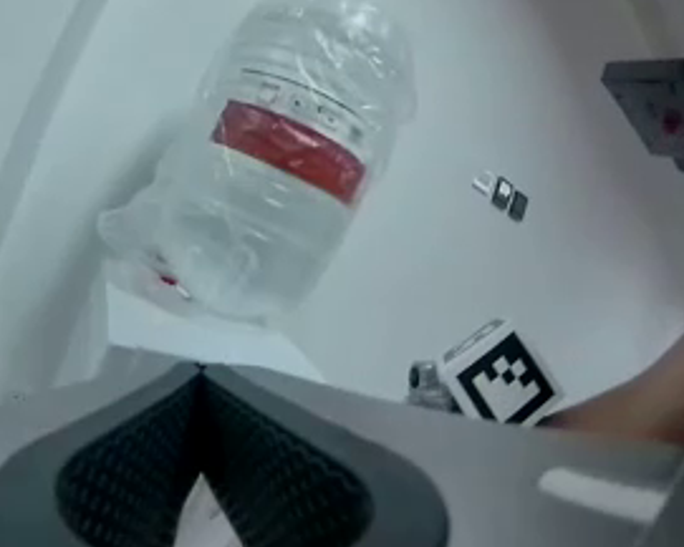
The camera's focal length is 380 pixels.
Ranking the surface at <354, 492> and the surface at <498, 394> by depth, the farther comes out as the surface at <498, 394>.
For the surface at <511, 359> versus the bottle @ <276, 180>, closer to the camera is the surface at <511, 359>.
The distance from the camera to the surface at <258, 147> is 42.2 cm.
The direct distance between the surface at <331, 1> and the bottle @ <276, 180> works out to 25.3 cm.
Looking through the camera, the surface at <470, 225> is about 137.2 cm away.
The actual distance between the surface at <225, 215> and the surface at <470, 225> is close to 111.3 cm.
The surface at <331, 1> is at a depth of 42.6 cm.
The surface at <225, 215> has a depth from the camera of 42.3 cm.
